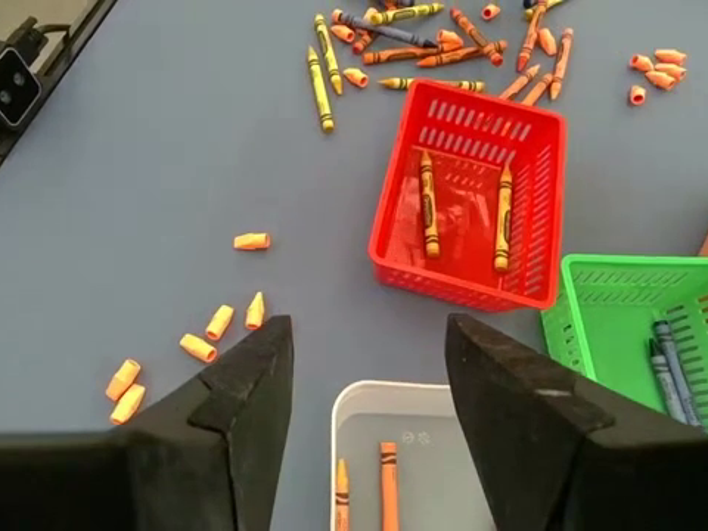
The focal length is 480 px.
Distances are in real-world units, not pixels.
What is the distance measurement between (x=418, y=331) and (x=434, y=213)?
8.9 centimetres

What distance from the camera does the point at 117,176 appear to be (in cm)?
34.4

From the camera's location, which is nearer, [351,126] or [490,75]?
[351,126]

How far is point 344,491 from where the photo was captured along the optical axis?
0.898 ft

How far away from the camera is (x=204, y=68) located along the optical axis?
398mm

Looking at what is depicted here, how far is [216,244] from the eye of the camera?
1.089ft

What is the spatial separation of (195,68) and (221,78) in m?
0.025

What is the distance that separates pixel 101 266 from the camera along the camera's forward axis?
31.4cm

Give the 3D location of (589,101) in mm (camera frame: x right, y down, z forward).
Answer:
(207, -145, 437)

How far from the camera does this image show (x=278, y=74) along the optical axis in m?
0.405

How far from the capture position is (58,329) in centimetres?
29.3

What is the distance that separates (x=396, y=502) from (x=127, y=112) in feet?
1.118

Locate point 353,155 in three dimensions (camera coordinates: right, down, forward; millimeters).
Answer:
(-1, -86, 379)

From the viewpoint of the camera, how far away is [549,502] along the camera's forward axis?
6.9cm

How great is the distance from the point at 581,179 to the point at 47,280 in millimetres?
406

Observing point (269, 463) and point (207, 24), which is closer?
point (269, 463)

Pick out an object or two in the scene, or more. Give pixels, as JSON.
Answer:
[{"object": "clear bin", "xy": [407, 441]}]

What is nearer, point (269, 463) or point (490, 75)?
point (269, 463)
